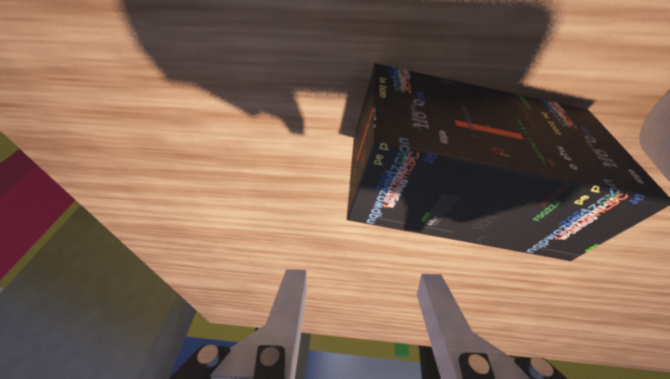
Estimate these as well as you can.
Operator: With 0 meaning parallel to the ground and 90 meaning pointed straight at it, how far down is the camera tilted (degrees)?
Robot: 42
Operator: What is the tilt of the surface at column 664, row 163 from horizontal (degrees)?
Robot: 87
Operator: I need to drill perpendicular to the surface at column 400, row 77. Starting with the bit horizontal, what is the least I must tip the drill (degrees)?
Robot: 0
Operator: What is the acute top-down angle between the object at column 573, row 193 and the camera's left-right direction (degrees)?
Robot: 10
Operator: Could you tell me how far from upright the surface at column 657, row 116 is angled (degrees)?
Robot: 3
